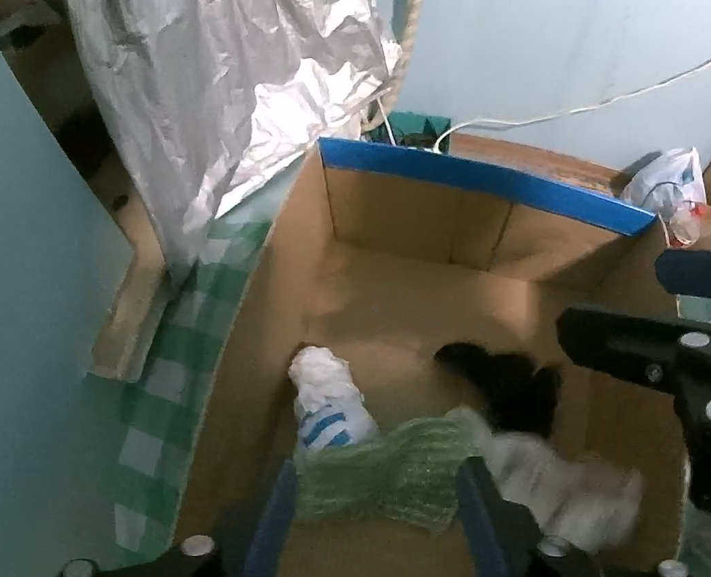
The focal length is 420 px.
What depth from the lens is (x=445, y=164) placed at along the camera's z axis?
0.787 ft

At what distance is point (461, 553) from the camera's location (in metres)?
0.22

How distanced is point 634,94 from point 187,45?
4.160 ft

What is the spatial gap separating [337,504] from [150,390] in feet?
0.58

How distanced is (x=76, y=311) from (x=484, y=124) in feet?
4.32

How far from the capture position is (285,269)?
243 mm

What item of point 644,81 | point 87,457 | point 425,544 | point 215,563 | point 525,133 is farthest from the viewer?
point 525,133

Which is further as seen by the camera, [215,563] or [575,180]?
[575,180]

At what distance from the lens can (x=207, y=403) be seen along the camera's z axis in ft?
0.56

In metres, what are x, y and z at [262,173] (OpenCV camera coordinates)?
(-0.094, -0.118, 0.409)

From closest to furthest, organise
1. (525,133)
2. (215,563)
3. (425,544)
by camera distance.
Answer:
(215,563), (425,544), (525,133)

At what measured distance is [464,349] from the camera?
0.29 metres

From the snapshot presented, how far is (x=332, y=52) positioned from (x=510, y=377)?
381 mm

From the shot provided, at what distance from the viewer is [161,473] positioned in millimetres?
257

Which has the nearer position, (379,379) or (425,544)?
(425,544)

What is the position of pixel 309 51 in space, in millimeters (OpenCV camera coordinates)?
(-51, -262, 405)

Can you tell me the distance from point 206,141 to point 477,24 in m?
0.99

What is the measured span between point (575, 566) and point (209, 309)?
1.011ft

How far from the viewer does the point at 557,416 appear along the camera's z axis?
0.854ft

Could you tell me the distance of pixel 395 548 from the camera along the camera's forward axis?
0.23 meters

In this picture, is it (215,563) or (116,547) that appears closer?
(215,563)

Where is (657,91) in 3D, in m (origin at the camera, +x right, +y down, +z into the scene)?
(0.891, -0.650, 0.932)

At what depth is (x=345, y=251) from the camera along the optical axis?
339 millimetres
